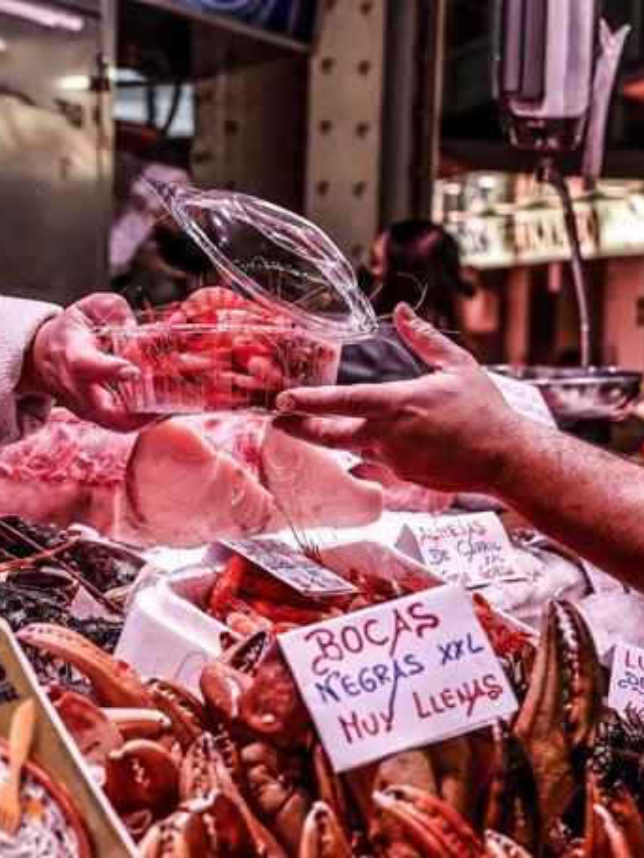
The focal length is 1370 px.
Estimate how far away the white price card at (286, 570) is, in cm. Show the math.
Edges: (215, 541), (358, 591)
True size: about 17.6 cm
Size in the image = sqrt((358 - 215)^2 + (591 - 541)^2) = 151 px
Distance = focal length * true size / size in the image = 1370 * 17.6 / 151 = 159.7 cm
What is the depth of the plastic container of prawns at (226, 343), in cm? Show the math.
Edges: (100, 329), (376, 328)
True size: about 32.7 cm
Size in the image = sqrt((376 - 100)^2 + (329 - 328)^2) = 276 px
Distance = focal length * true size / size in the image = 1370 * 32.7 / 276 = 162.3 cm
